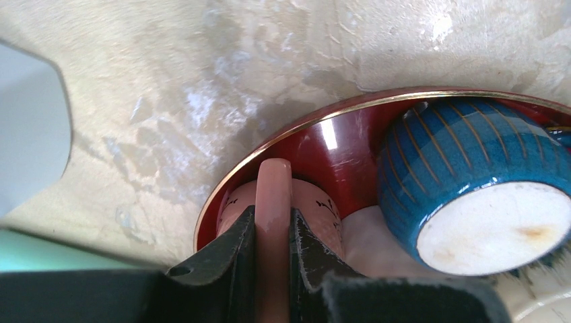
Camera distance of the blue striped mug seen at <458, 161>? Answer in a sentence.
From the lens, the blue striped mug seen at <458, 161> is about 11.4 cm away.
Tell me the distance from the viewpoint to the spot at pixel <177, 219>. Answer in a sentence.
The camera's distance to the spot at pixel <177, 219> comes out to 22.9 cm.
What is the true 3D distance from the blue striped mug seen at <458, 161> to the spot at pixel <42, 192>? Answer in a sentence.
Measured in 3D, the distance from the blue striped mug seen at <458, 161> to the spot at pixel <42, 192> is 27.7 cm.
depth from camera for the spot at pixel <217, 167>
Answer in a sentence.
The depth of the spot at pixel <217, 167> is 19.4 cm.
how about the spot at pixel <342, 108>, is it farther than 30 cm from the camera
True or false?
false
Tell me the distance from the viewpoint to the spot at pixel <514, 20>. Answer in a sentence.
The spot at pixel <514, 20> has a depth from the camera of 13.2 cm.
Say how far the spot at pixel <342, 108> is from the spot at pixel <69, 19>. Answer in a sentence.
The spot at pixel <342, 108> and the spot at pixel <69, 19> sit about 14.1 cm from each other.
